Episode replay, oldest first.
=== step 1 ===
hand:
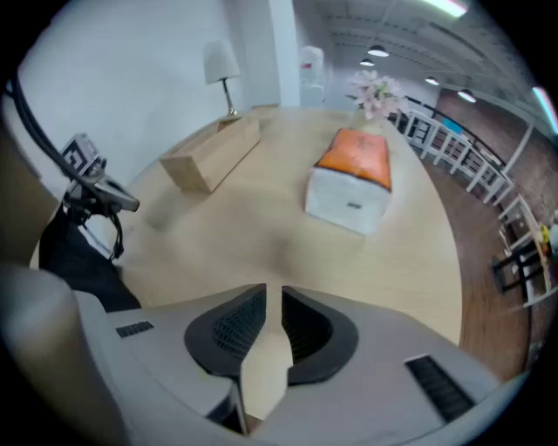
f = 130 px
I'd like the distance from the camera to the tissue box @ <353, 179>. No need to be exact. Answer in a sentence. It's about 12 centimetres away.
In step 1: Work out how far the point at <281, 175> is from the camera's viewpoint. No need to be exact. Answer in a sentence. It's roughly 24 centimetres from the lens.
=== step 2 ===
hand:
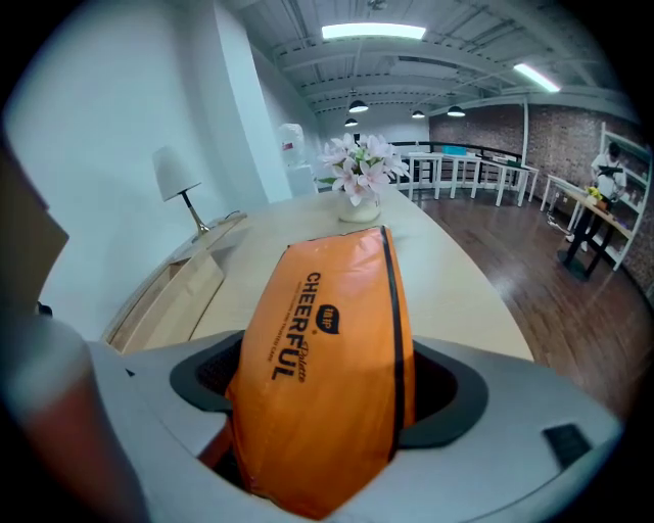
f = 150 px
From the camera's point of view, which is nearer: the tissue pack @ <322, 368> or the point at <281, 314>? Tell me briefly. The tissue pack @ <322, 368>, by the look of it.
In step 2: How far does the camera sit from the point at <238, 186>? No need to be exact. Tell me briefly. Estimated at 96 centimetres.
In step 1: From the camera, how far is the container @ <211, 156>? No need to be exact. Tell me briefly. Roughly 21 centimetres from the viewpoint.
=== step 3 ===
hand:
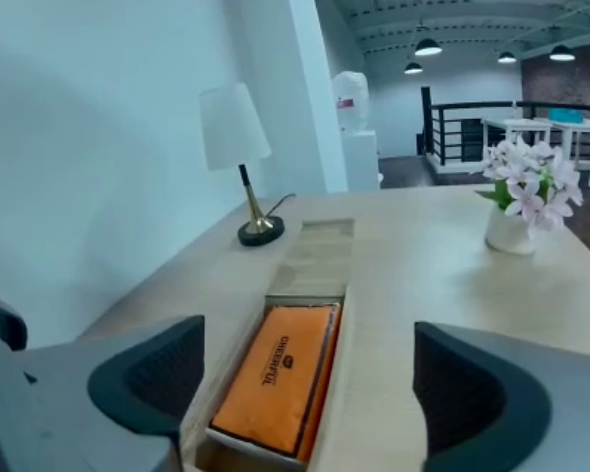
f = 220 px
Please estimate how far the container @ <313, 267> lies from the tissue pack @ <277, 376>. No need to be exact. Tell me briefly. Just about 16 centimetres.
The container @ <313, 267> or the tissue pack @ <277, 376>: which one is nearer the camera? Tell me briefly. Closer: the tissue pack
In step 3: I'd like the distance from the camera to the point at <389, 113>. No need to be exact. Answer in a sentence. The camera is 431 centimetres from the point at <389, 113>.
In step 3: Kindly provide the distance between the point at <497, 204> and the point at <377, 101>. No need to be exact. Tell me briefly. roughly 521 centimetres
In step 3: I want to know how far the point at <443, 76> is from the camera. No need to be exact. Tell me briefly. Close to 345 centimetres.
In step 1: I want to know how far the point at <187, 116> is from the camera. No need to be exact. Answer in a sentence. I'd say 50 centimetres.
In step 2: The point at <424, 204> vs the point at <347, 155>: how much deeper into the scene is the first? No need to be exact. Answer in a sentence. Depth difference is 173 centimetres.
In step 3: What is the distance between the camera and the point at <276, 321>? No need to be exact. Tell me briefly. Depth: 24 centimetres.
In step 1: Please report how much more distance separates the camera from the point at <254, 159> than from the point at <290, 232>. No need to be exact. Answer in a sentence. It's 12 centimetres farther away.
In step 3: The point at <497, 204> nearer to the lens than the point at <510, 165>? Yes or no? no
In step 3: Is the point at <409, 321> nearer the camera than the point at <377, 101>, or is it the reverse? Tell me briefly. the point at <409, 321>
